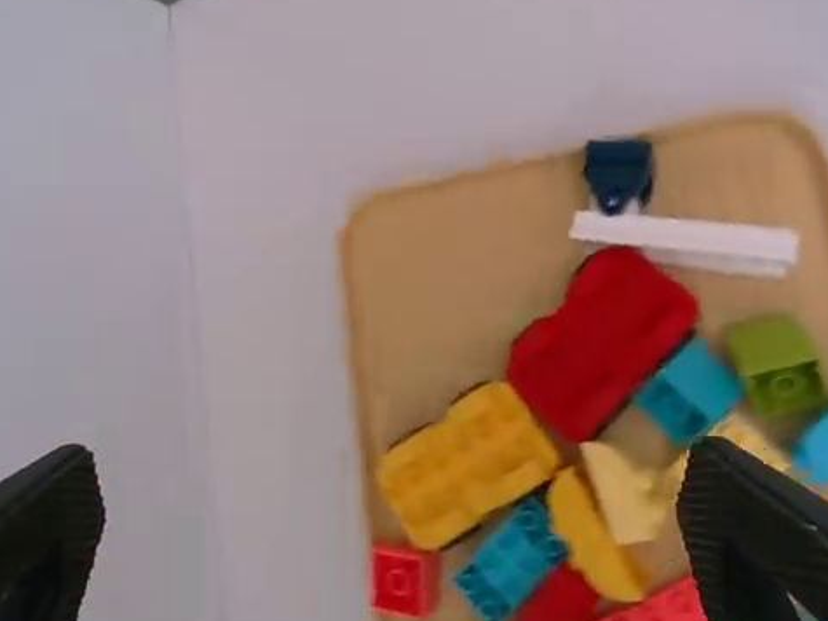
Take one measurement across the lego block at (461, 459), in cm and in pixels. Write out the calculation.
Physical span ≈ 5.3 cm
Opposite edges: (438, 422), (494, 510)
Apparent span = √((494 - 438)² + (510 - 422)²) = 104 px
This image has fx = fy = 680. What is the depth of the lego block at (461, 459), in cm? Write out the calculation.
Depth = focal length · physical span / apparent span = 680 · 5.3 / 104 = 34.7 cm
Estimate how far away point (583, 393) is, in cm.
33.8
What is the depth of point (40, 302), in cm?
37.9
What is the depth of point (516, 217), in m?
0.39
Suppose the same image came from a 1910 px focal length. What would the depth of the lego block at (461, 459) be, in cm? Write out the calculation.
Depth = focal length · physical span / apparent span = 1910 · 5.3 / 104 = 97.3 cm
